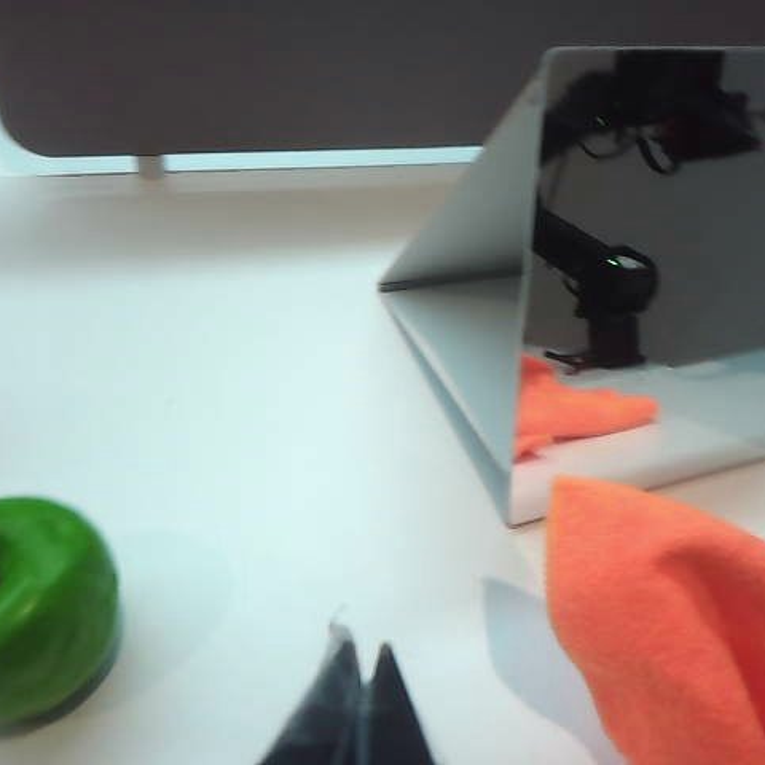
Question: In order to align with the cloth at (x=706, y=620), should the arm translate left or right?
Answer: right

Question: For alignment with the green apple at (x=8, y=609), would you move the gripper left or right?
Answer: left

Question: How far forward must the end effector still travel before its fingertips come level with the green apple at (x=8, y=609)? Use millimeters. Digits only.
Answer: 116

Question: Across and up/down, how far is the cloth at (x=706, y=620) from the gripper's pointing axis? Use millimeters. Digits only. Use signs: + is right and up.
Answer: 103, -114

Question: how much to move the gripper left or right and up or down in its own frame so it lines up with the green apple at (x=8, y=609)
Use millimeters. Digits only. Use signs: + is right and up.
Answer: -139, -111

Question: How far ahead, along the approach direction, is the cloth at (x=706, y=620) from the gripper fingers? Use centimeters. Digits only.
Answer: 11.6

